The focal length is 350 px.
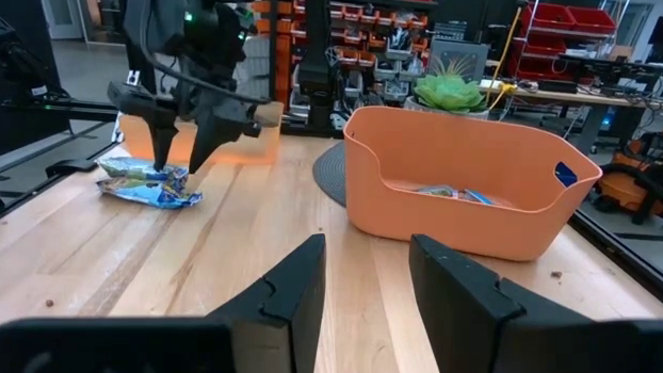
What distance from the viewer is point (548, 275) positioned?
37.4cm

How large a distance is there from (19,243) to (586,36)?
14.874 feet

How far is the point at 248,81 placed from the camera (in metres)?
2.865

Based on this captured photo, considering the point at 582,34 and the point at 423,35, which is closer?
the point at 423,35

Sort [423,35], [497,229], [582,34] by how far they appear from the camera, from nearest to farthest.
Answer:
[497,229] < [423,35] < [582,34]

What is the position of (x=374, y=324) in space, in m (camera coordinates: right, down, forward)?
(0.037, 0.119, 0.295)

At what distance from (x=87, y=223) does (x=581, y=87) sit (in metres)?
3.225

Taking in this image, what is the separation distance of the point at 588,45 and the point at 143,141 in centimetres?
440.6

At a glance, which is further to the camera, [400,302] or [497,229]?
[497,229]

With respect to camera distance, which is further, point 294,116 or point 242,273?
point 294,116

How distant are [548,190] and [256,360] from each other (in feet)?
1.662

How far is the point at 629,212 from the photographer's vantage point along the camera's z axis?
2.351 meters

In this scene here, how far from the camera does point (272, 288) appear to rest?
0.068 meters

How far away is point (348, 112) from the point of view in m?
0.783

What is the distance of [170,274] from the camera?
12.91 inches

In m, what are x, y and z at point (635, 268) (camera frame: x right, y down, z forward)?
(0.349, 0.093, 0.386)

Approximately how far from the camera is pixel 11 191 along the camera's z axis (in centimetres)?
202.5

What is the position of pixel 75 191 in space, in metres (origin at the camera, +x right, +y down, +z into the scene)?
(-0.332, 0.006, 0.446)

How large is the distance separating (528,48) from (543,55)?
164 mm

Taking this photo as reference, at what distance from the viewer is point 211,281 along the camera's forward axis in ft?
1.064

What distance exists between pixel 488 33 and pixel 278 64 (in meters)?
2.335

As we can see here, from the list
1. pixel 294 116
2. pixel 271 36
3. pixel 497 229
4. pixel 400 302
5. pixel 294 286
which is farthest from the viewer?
pixel 271 36

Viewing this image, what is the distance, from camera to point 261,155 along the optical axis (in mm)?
573
